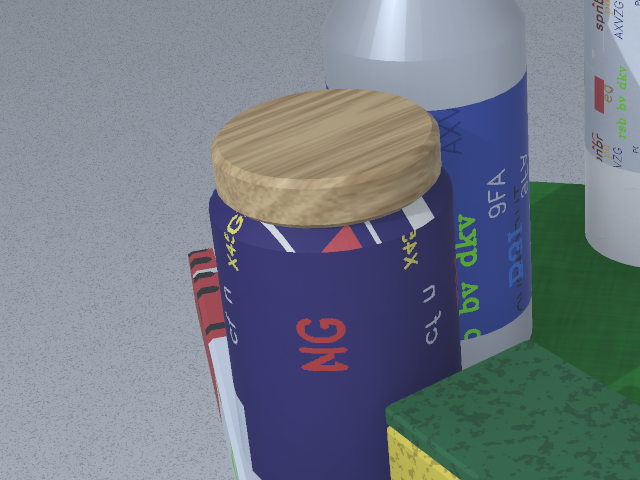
From the viewpoint of this photo, the spot at (590, 75) is 53.9 cm away.
In this image, the depth of the jar at pixel (332, 275) is roughly 40.0 cm.
From the spot at (509, 147) to the jar at pixel (332, 275) it is 10.0 cm.
From where the picture was taken, the spot at (511, 114) is about 46.7 cm away.
The camera depth at the spot at (509, 147) is 47.1 cm.
